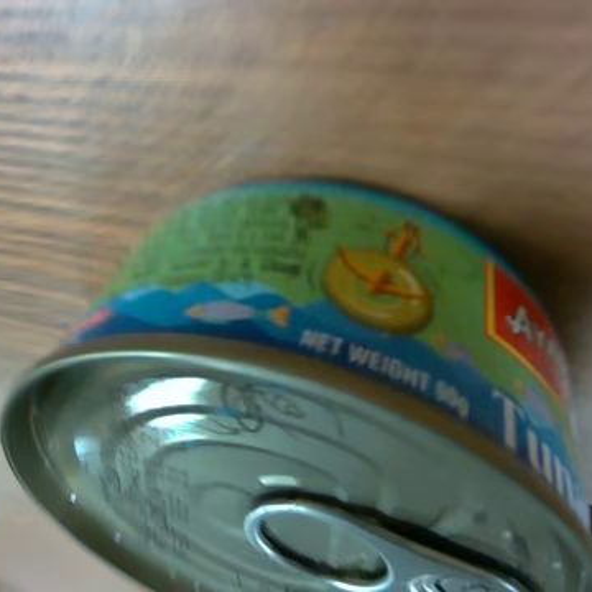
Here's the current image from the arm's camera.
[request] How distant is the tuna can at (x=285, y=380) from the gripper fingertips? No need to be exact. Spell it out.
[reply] five centimetres
